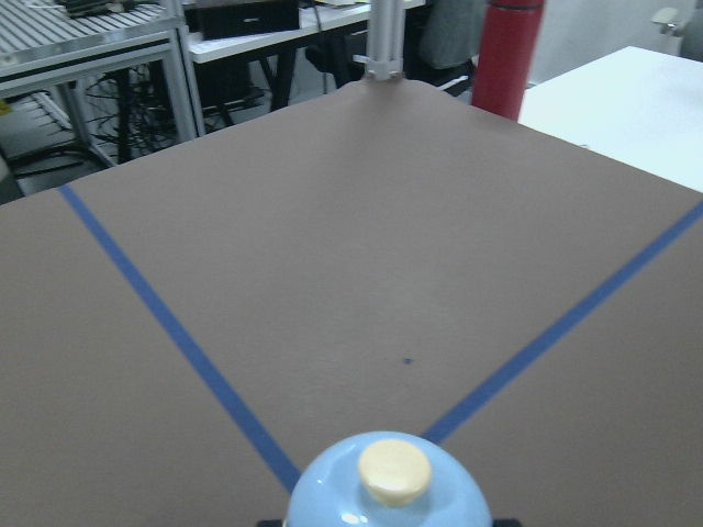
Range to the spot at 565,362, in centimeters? 35.2 centimetres
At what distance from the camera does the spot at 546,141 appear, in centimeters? 58.9 centimetres
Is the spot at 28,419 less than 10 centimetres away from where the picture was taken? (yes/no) No
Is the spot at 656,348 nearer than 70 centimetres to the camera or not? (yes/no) Yes
